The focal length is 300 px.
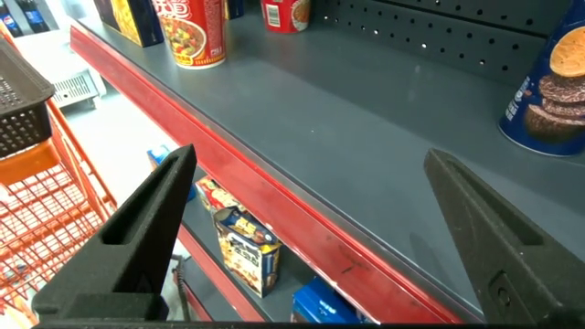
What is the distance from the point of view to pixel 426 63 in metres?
0.408

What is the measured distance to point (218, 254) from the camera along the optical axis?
629mm

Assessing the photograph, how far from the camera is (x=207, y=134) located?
0.316 metres

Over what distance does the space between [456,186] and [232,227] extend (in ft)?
1.508

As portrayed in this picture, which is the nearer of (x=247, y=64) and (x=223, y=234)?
(x=247, y=64)

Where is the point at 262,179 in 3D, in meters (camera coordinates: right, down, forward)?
(-0.026, 0.016, 0.273)

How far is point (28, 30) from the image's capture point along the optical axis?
1510 mm

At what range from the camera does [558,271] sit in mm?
70

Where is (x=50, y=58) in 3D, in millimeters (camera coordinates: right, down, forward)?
(-1252, -533, 1567)

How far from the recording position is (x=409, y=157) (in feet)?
0.906

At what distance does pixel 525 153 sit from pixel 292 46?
31.9 centimetres

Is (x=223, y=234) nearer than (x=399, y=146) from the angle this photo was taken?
No

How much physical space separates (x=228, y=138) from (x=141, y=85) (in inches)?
7.34

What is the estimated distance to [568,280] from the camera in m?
0.068

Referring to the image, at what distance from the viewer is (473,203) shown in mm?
92

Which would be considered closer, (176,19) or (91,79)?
(176,19)

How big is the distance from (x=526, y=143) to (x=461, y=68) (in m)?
0.151
